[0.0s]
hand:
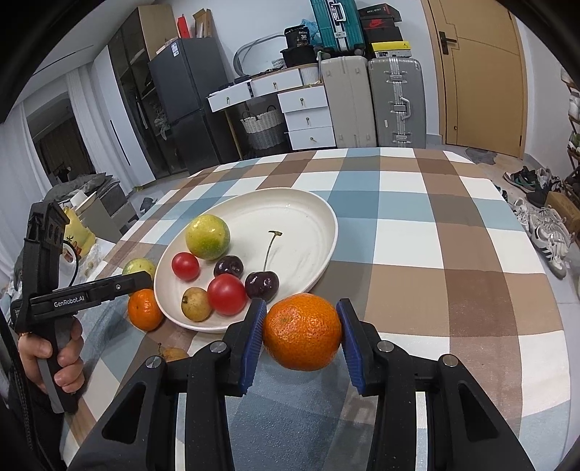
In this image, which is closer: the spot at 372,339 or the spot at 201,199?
The spot at 372,339
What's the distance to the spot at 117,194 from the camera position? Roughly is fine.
1304 mm
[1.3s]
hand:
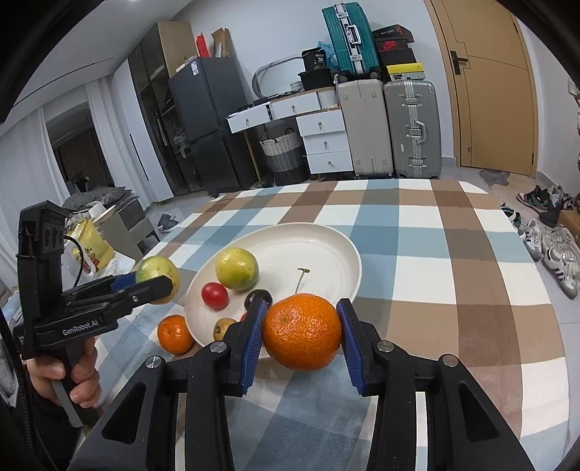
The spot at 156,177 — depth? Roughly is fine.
2597 mm
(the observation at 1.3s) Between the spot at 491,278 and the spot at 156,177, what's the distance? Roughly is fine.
3509 mm
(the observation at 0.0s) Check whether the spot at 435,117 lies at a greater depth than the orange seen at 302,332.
Yes
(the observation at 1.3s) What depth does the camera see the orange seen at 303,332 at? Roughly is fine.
92 mm
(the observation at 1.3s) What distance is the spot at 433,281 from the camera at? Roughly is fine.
196 mm
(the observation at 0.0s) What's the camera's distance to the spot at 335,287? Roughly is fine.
177 mm
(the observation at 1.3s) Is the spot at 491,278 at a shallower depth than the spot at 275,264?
Yes
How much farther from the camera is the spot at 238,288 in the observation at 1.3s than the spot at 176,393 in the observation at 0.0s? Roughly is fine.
171 mm
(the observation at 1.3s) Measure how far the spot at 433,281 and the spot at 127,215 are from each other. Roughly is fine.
1958 mm
